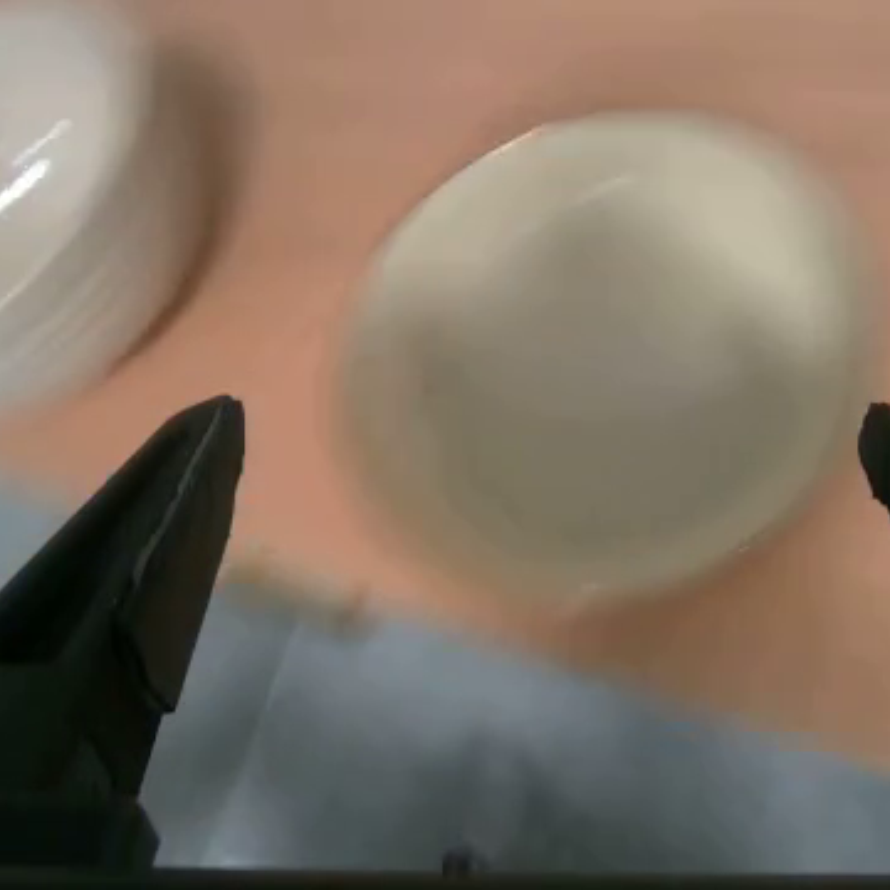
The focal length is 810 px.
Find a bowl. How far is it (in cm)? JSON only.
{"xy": [604, 367], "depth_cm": 21.0}
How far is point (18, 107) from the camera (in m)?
0.27
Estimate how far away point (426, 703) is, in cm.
96.9
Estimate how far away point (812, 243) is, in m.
0.20
